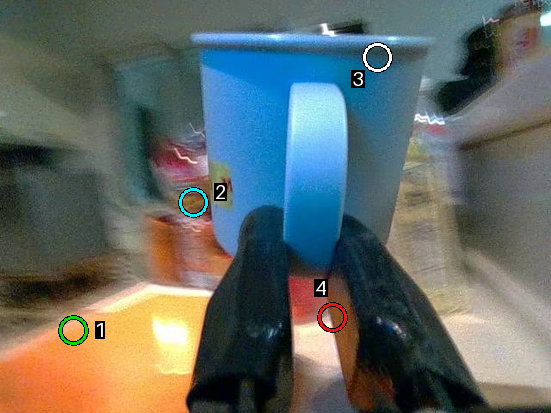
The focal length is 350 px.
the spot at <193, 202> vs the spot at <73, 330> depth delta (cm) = 24.4
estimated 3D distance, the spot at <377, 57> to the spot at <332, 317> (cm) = 6.7
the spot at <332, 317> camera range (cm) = 7.7
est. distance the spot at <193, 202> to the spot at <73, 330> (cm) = 26.8
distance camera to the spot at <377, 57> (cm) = 9.2
